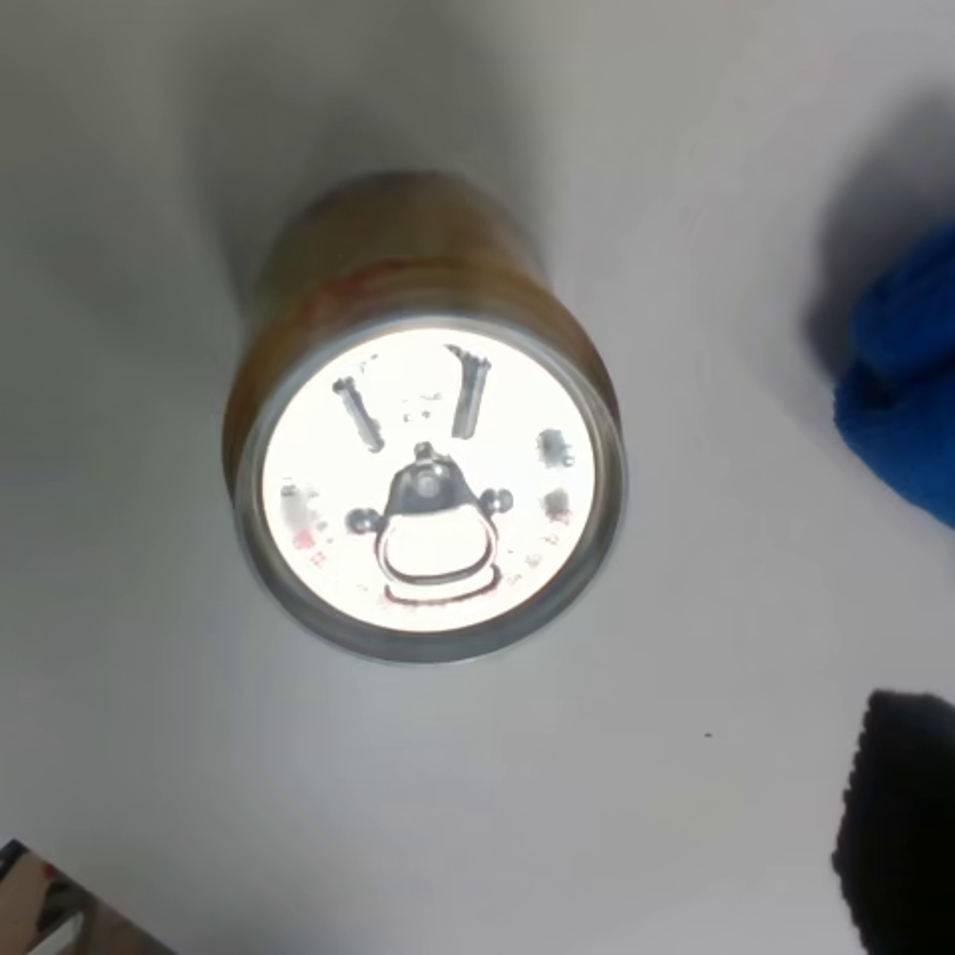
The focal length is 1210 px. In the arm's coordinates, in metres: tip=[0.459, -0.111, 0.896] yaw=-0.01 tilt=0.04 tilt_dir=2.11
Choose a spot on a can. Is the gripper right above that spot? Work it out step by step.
Can: pixel (422, 496)
Going straight down, the gripper lands at: (354, 515)
Gap right in the picture ≈ 0.011 m
Gap up in the picture ≈ 0.003 m
Picture right, in the arm's axes = (cos(yaw), sin(yaw)) = (cos(-0.01), sin(-0.01)) = (1.000, -0.010)
Picture up, in the arm's axes = (-sin(yaw), cos(yaw)) = (0.010, 1.000)
Move = gap right × picture right + gap up × picture up = 0.011 × (1.000, -0.010) + 0.003 × (0.010, 1.000) = (0.011, 0.003) m
New position = tip + move = (0.459, -0.111) + (0.011, 0.003) = (0.470, -0.108) m
Distance to move = √(0.011² + 0.003²) = 0.011 m
Lined up (within 0.02 m)? 0.011 < 0.02, so yes
